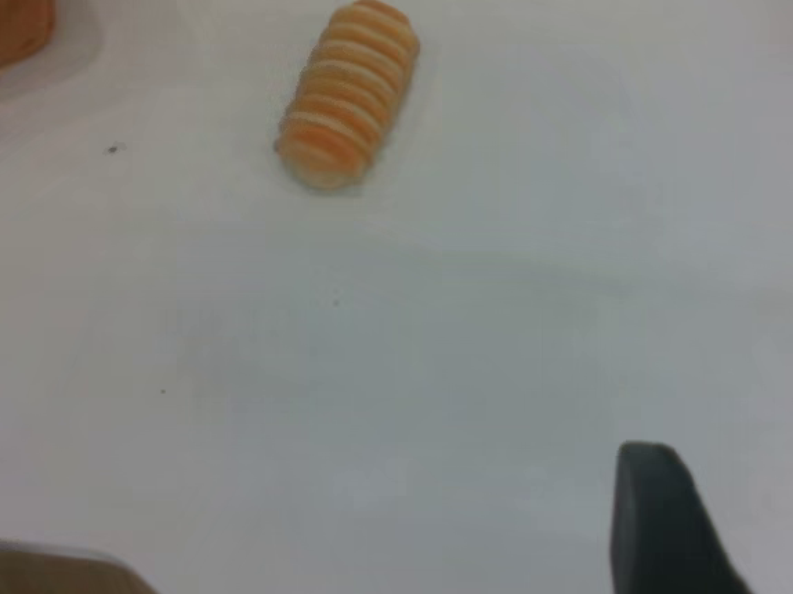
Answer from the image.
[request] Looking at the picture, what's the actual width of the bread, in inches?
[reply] 2.5 inches
